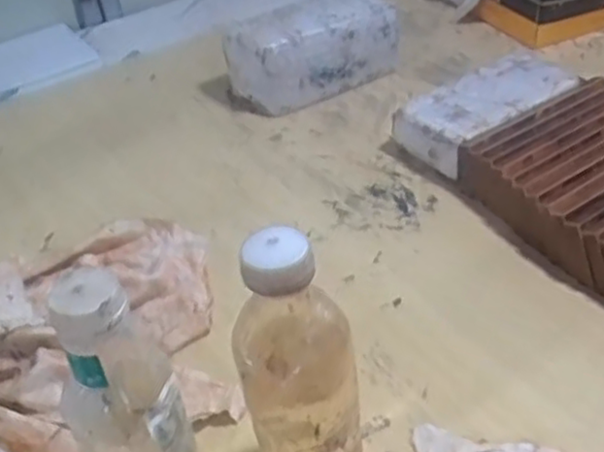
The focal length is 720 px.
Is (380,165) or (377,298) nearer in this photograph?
(377,298)

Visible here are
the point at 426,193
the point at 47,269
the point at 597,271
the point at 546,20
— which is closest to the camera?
the point at 597,271

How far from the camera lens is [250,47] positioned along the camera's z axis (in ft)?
2.930

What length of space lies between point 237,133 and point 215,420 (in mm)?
434

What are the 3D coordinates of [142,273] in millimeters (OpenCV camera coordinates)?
(-146, 43, 669)

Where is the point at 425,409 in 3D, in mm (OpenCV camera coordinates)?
(94, 140, 553)

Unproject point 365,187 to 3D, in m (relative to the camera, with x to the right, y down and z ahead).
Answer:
(0.070, -0.042, 0.792)

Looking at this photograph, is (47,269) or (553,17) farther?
(553,17)

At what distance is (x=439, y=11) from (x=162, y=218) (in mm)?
659

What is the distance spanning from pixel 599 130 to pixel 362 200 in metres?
0.255

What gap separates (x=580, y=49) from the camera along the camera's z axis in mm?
1036

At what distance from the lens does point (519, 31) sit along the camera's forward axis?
41.57 inches

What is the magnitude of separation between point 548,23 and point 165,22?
2.148ft

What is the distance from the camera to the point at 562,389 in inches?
22.01

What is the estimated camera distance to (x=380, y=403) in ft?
1.848

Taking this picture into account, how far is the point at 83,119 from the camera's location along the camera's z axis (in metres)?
0.965

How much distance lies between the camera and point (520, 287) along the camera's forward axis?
25.58 inches

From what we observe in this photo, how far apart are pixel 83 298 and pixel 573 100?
0.594 meters

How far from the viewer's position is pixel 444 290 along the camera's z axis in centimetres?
65.7

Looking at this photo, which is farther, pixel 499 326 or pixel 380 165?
pixel 380 165

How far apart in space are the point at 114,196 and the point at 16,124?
0.810 feet

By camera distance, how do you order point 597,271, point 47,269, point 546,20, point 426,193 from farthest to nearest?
1. point 546,20
2. point 426,193
3. point 47,269
4. point 597,271

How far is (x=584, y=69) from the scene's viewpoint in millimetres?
1043
